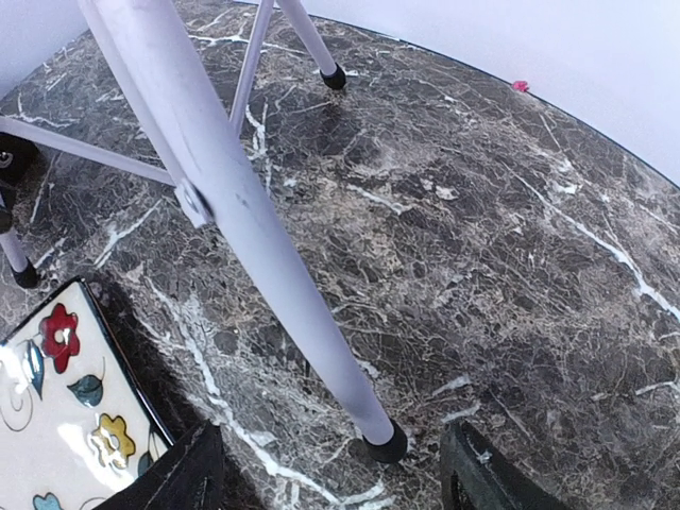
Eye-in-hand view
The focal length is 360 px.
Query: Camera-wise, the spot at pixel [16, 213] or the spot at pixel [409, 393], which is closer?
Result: spot at pixel [409, 393]
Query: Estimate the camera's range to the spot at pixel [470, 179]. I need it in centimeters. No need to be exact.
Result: 25
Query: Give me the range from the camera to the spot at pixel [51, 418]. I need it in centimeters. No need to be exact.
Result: 17
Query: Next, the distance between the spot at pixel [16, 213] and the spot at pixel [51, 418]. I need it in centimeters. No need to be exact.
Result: 22
